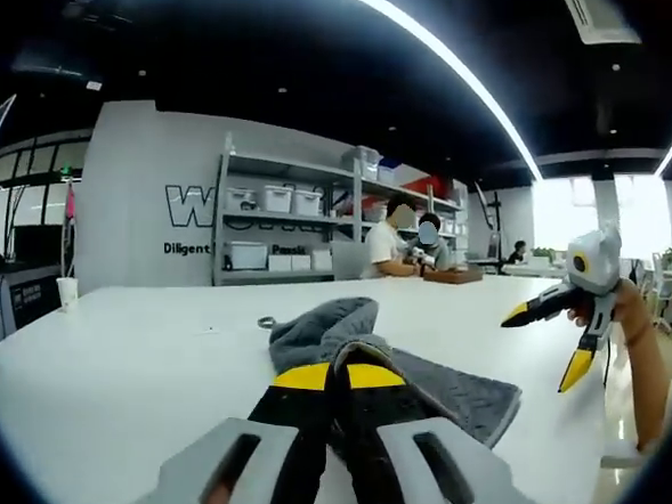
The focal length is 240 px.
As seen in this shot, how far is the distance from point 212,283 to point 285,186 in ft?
4.827

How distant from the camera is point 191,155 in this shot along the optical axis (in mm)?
2256

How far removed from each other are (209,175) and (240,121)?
2.711 feet

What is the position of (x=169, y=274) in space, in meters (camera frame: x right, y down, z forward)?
(-1.790, 0.234, 2.146)

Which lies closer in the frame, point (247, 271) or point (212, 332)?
point (212, 332)

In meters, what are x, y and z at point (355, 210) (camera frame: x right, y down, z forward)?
(0.219, -0.470, 2.698)

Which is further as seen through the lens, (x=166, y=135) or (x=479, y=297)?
(x=166, y=135)

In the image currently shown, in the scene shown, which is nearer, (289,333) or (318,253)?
(289,333)

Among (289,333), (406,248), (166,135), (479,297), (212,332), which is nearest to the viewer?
(289,333)

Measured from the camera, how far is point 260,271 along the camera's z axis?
2.234m

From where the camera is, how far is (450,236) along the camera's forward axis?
13.437ft

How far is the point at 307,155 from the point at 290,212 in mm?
1195

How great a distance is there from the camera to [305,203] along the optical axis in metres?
2.396

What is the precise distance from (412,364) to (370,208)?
3.235 m

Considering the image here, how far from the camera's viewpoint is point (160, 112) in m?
1.938

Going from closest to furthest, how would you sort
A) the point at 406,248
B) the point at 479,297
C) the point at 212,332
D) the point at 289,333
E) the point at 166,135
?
the point at 289,333
the point at 212,332
the point at 479,297
the point at 406,248
the point at 166,135

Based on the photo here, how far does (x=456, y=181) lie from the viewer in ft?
16.418

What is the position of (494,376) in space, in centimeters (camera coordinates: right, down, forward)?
(21.6, 16.8, 24.3)

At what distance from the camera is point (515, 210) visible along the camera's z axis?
15.656 ft

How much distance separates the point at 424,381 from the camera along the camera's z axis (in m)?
0.243

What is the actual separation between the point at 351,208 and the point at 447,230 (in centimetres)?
204.8

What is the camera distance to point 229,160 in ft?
6.889

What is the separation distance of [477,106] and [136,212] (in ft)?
14.137
